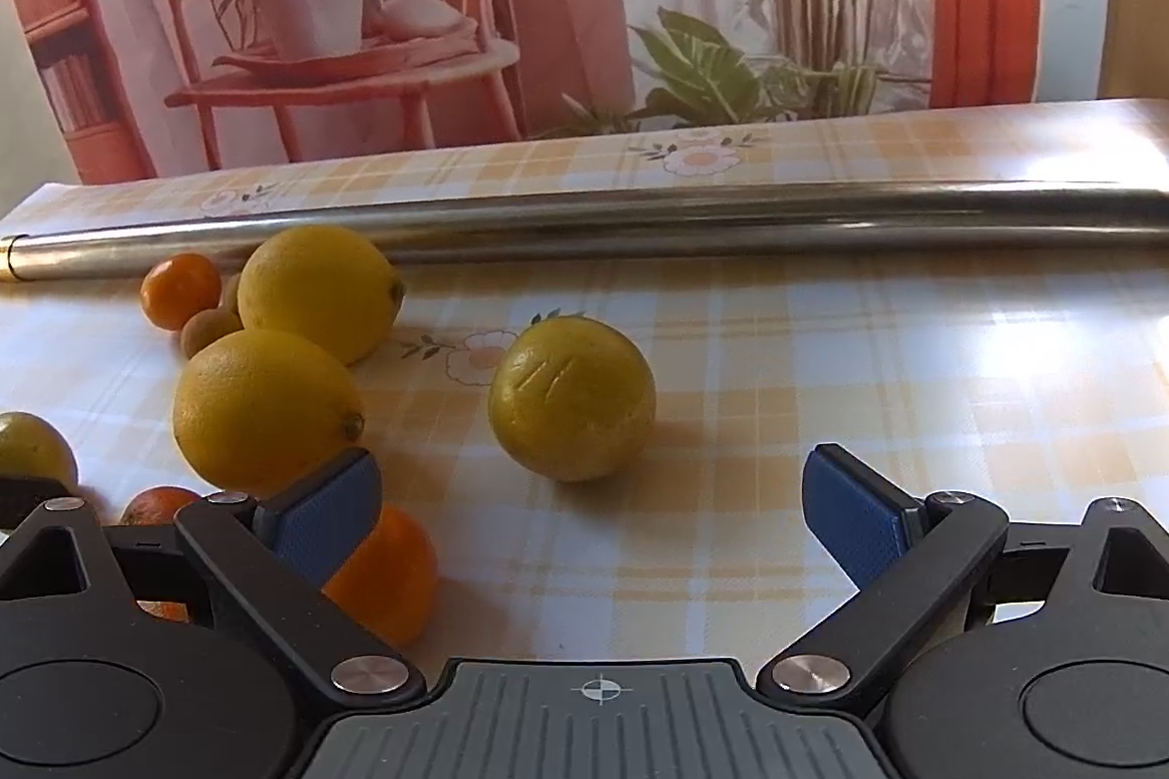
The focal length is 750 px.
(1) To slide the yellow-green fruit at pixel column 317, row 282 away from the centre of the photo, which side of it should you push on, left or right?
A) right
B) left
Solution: A)
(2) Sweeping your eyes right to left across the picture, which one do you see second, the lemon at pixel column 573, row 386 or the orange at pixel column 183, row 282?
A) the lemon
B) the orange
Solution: B)
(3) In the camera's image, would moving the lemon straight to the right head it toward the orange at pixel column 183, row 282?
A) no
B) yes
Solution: A)
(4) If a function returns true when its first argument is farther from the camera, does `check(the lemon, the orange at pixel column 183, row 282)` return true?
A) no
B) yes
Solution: A)
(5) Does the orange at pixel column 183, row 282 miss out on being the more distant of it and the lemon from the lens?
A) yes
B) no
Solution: B)
